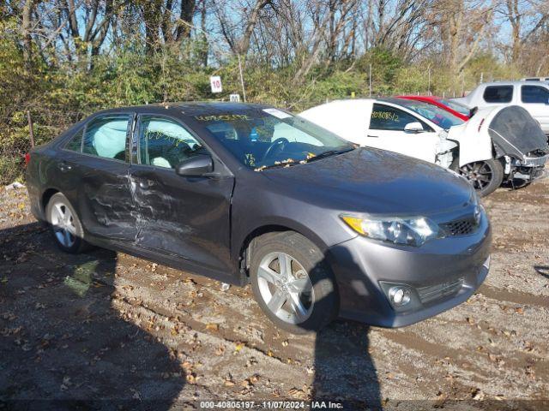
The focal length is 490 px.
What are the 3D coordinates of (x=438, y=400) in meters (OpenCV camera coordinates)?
(0.95, 1.13, 2.84)

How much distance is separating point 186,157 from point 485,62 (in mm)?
39183

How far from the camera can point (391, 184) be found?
3531mm

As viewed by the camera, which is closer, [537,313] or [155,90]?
[537,313]

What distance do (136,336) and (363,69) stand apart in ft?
80.7

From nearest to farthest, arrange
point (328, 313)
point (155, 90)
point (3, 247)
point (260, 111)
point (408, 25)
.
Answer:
point (328, 313)
point (260, 111)
point (3, 247)
point (155, 90)
point (408, 25)

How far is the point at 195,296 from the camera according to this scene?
14.0 feet

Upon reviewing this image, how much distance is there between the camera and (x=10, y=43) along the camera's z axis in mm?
9633

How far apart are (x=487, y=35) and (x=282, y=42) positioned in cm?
2077

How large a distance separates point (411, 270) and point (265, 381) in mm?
1147

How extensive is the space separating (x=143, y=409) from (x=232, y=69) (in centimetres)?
1523

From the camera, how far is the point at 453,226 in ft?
10.9

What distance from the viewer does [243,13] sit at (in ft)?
66.3

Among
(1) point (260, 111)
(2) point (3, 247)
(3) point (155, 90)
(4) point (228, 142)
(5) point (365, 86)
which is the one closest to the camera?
(4) point (228, 142)

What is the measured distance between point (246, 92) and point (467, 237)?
14.8 m

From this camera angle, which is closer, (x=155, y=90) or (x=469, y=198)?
(x=469, y=198)

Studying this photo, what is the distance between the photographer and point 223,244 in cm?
379

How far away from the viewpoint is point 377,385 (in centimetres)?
298

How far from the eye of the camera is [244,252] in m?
3.73

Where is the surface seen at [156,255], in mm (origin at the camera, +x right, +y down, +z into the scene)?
(-1025, 436, 4270)

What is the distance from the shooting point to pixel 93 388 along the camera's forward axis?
9.98 ft

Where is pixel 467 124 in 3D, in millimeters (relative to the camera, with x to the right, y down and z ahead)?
(2844, -1197, 7258)

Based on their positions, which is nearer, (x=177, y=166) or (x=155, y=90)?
(x=177, y=166)
